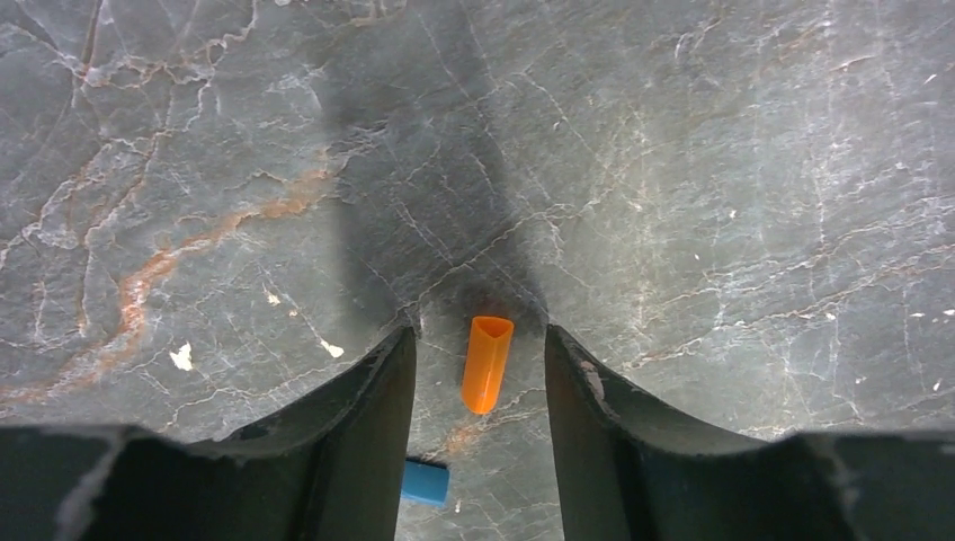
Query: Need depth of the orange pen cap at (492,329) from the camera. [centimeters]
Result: 14.6 centimeters
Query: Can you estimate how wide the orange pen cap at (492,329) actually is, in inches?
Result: 0.5 inches
